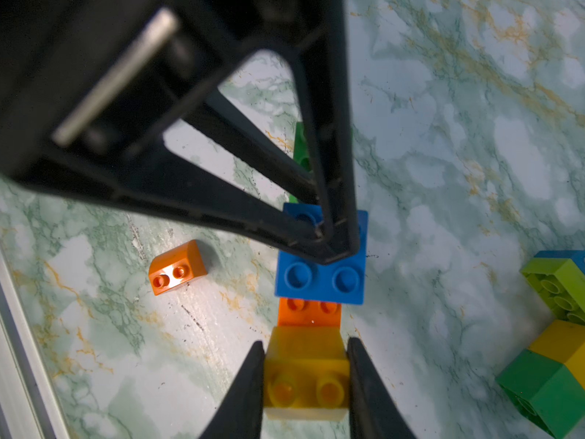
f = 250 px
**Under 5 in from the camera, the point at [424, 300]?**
No

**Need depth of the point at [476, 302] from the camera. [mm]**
215 mm

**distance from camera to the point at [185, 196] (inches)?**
2.1 in

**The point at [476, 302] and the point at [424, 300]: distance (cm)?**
4.6 cm

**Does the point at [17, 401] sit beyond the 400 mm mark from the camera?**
No

